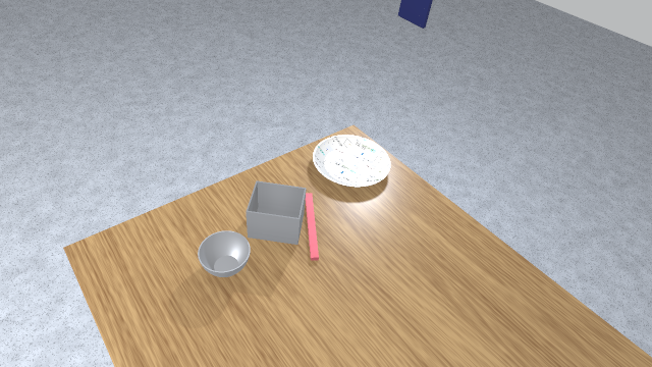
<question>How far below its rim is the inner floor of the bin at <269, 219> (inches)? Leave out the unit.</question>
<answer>2.9</answer>
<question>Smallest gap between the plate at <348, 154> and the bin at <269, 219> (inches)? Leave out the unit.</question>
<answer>3.9</answer>
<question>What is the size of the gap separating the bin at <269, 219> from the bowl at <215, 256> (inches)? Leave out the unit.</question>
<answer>1.2</answer>
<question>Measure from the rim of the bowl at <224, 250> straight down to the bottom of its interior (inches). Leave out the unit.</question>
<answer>1.8</answer>
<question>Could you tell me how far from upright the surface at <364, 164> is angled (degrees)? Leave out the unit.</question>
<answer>90</answer>
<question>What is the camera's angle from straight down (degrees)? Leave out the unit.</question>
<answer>46</answer>
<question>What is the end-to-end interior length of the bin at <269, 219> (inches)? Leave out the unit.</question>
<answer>3.7</answer>
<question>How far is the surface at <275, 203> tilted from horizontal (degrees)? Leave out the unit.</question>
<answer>90</answer>
